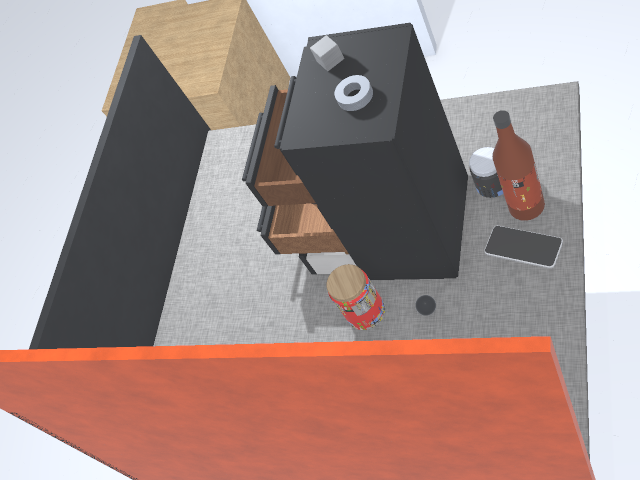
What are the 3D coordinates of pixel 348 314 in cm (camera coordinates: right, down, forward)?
(5.8, 15.2, 168.8)

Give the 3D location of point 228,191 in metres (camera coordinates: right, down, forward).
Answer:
(-0.232, -0.123, 2.097)

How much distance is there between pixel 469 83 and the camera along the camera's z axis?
10.654ft

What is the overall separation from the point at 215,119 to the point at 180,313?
133.9 cm

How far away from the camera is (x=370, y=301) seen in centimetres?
167.5

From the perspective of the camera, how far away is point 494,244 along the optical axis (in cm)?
173.3

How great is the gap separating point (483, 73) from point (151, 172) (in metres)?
1.722

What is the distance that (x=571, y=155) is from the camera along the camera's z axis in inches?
70.45

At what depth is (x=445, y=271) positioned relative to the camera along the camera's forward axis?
1715 mm

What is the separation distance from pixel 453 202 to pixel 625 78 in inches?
63.09

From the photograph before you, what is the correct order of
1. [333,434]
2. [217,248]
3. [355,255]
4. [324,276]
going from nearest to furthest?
[333,434]
[355,255]
[324,276]
[217,248]

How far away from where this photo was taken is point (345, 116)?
1425mm

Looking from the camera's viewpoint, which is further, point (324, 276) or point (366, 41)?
point (324, 276)

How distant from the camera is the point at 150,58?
199.9cm

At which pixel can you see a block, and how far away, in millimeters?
[327, 53], 1471 millimeters

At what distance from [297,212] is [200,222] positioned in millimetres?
342

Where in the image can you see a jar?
[485,173]

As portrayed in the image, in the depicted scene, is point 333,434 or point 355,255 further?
point 355,255

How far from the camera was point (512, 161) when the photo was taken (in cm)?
158.9
